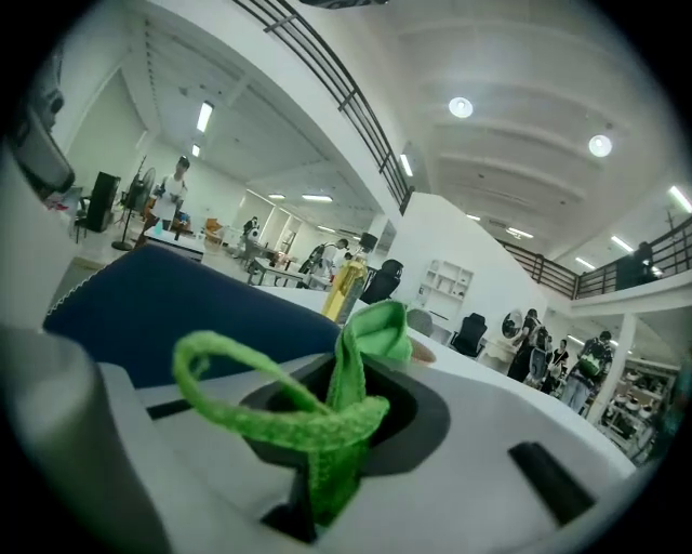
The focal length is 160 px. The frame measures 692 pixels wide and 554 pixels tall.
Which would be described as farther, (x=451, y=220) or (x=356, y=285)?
(x=451, y=220)

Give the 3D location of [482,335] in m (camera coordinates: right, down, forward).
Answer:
(2.594, 1.163, 2.439)

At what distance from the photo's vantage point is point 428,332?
1.713 metres

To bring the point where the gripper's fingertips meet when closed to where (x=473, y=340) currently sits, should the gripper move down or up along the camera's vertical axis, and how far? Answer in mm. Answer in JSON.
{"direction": "down", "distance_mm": 1172}

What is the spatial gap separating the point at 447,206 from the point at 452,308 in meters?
2.453

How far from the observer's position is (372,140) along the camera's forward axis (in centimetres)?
246.6

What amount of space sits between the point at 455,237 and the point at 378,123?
9.267ft

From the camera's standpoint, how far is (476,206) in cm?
544.3

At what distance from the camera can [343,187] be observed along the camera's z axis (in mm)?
3443

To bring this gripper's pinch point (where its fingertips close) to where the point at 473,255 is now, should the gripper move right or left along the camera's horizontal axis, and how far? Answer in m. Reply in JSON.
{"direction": "right", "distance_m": 2.707}

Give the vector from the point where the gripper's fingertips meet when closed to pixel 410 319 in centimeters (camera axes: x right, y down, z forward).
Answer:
(74.0, 45.9, 163.4)

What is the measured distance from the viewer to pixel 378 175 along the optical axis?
268.2 cm

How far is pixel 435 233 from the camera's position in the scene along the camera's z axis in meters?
3.429

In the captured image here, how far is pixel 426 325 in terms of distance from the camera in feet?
5.515

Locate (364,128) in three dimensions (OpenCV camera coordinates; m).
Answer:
(0.330, -2.522, 2.236)

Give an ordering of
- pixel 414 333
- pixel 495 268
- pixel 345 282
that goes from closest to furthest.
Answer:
pixel 345 282 < pixel 414 333 < pixel 495 268

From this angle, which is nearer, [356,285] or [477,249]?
[356,285]

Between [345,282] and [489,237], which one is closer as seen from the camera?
[345,282]

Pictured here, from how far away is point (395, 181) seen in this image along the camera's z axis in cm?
345.6

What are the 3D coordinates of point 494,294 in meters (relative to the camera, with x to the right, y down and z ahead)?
(3.005, 0.409, 2.598)

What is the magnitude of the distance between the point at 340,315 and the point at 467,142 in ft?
20.303

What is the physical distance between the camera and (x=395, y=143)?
10.215 feet

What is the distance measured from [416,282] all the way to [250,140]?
184.76 inches

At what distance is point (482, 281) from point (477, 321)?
825 millimetres

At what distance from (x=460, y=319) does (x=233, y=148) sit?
6551mm

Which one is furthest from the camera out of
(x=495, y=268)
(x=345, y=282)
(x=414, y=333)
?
(x=495, y=268)

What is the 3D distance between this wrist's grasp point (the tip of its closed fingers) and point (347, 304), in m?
0.192
